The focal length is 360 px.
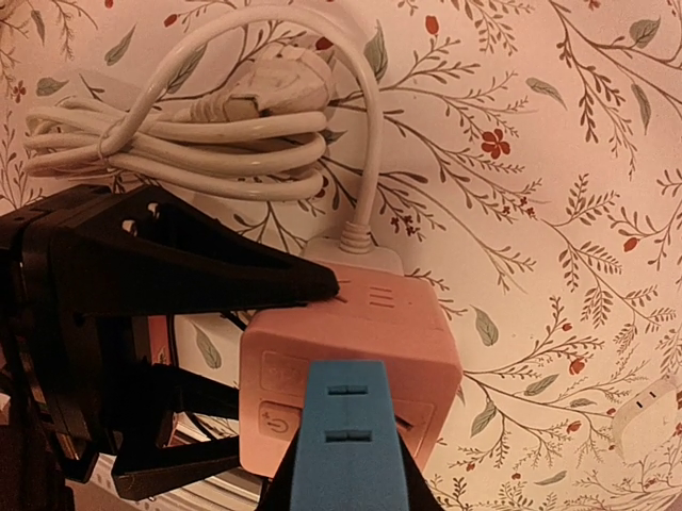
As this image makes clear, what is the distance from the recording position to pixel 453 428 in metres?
0.201

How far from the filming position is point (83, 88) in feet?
0.513

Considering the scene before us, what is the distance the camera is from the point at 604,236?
161mm

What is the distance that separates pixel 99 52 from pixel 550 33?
23.7cm

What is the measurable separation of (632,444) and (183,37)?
38.6 cm

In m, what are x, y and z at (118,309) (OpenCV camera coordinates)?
(-0.056, 0.014, 0.078)

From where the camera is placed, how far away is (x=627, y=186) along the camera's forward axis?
0.152 m

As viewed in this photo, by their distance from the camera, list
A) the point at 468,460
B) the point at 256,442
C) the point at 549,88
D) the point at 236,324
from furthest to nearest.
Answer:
the point at 468,460 > the point at 236,324 > the point at 549,88 > the point at 256,442

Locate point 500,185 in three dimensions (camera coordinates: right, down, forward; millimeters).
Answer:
(74, -32, 159)

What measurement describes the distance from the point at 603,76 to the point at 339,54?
0.135 metres

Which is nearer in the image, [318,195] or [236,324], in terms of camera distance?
[318,195]

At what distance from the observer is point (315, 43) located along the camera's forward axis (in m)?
0.146

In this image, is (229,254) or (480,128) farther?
(480,128)

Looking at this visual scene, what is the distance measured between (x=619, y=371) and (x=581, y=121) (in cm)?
16.2

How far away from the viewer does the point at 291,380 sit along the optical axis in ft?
0.297

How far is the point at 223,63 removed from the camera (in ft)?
0.495

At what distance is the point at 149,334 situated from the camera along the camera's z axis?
0.484 feet

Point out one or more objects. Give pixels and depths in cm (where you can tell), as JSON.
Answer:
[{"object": "pink socket cube", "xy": [399, 330], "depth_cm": 10.1}, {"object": "blue plug", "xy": [350, 432], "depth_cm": 6.6}, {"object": "coiled white cord", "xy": [181, 138]}]
